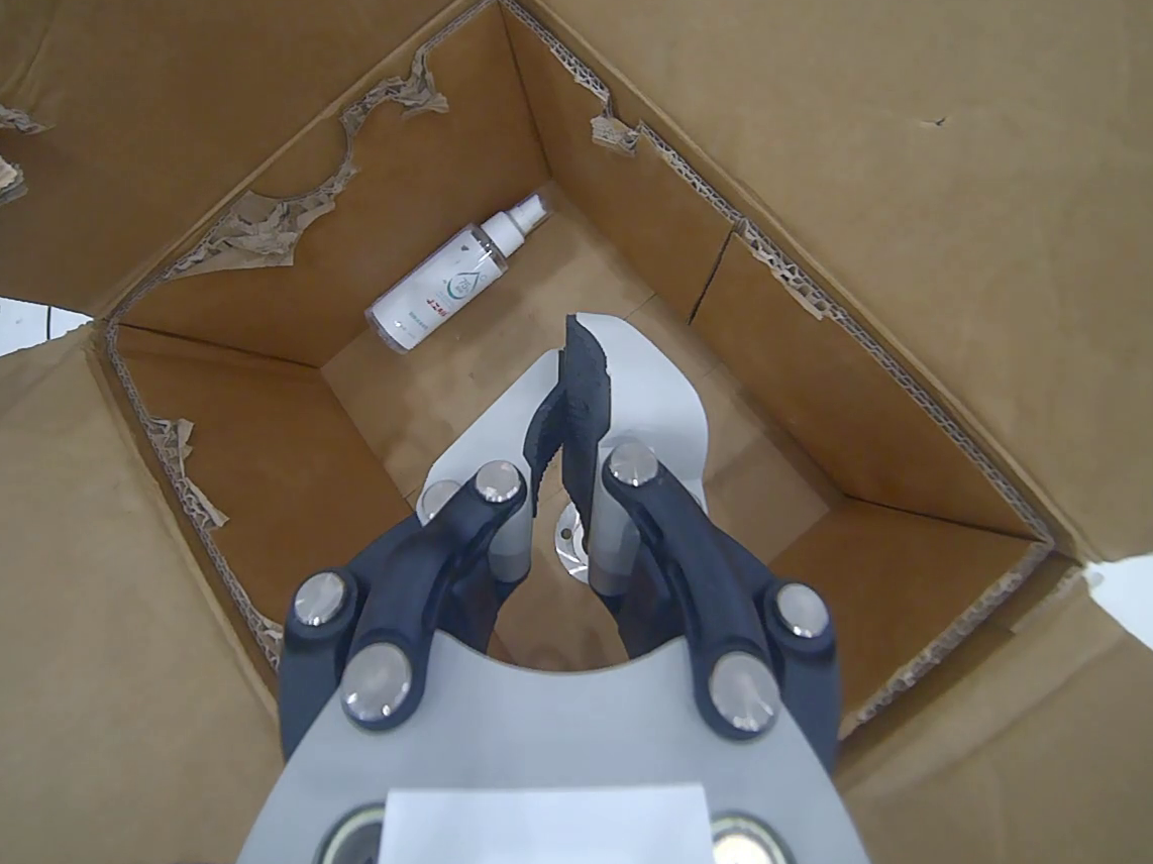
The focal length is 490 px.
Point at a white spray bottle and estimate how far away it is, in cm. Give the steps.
Position in the image: (470, 262)
Edges: (380, 335), (542, 202)
Apparent size = sqrt((542 - 380)^2 + (335 - 202)^2) = 210 px
Physical size ≈ 13.8 cm
Distance from the camera = focal length * physical size / apparent size = 490 * 13.8 / 210 = 32.2 cm
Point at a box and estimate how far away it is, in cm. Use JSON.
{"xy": [883, 133], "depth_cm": 13.5}
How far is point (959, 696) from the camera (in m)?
0.123
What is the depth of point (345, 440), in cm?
32.1
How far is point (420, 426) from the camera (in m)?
0.341
